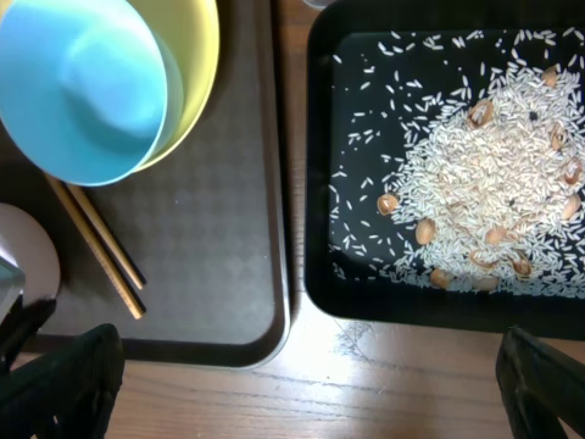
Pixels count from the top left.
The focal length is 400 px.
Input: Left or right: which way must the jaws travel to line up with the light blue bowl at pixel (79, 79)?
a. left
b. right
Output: a.
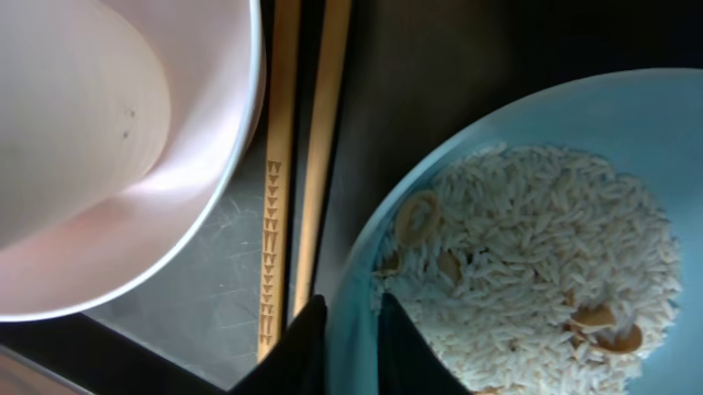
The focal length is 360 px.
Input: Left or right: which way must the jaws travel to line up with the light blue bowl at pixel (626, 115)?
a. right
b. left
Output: a.
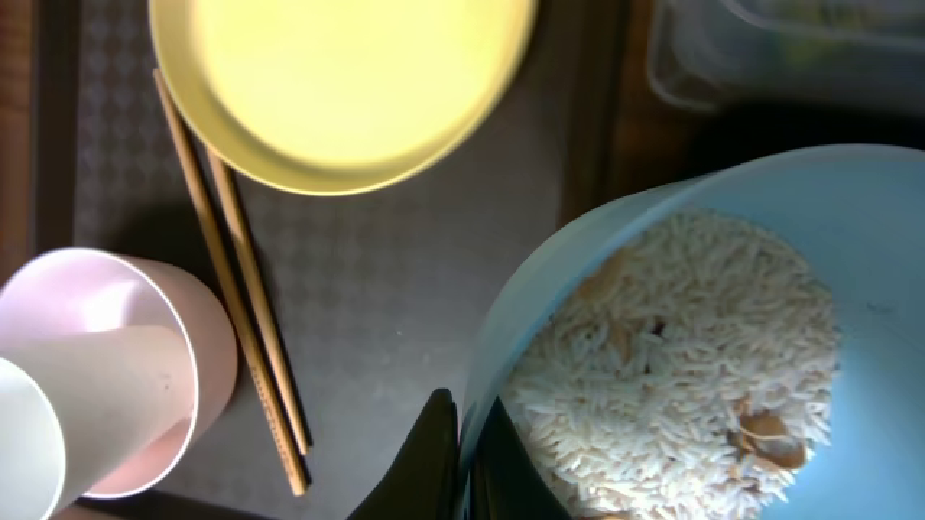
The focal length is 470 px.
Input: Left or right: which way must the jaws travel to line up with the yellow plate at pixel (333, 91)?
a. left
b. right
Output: a.
